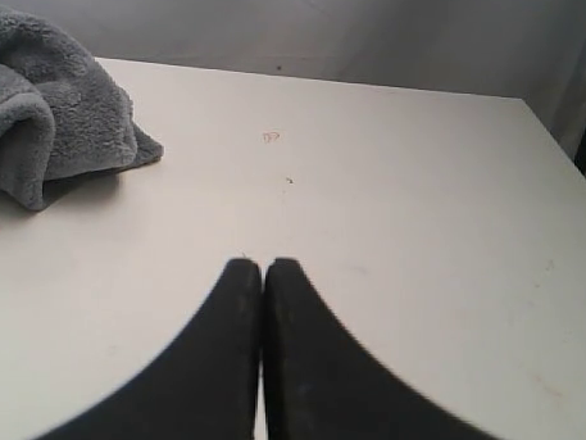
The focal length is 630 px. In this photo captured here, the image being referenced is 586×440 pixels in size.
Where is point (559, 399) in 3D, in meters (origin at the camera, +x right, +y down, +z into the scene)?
(0.148, 0.099, 0.377)

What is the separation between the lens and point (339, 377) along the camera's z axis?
0.077 meters

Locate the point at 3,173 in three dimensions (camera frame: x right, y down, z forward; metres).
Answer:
(-0.195, -0.031, 0.415)

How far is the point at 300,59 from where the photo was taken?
3.248ft

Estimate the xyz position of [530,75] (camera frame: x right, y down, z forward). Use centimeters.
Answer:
(37.8, -23.2, 102.3)

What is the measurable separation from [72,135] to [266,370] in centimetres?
34.8

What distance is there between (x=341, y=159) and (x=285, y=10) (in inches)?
18.74

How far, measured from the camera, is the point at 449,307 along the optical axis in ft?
1.391

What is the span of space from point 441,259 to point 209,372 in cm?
40.2

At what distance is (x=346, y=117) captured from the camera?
621 millimetres

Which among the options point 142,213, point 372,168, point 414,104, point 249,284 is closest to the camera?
point 249,284

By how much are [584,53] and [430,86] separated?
9.23 inches

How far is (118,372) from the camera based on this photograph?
0.339 m

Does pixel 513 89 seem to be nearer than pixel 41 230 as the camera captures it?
No

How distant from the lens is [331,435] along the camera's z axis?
0.204 feet

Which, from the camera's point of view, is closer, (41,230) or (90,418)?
(90,418)

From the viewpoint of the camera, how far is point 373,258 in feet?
1.480

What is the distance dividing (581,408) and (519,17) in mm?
742

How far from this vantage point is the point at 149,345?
0.356 metres

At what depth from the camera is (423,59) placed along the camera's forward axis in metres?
1.002

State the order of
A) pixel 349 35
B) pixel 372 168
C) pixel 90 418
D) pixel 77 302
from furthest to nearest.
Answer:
pixel 349 35 → pixel 372 168 → pixel 77 302 → pixel 90 418

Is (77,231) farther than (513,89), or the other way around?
(513,89)

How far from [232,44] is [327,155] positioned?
48.7 centimetres
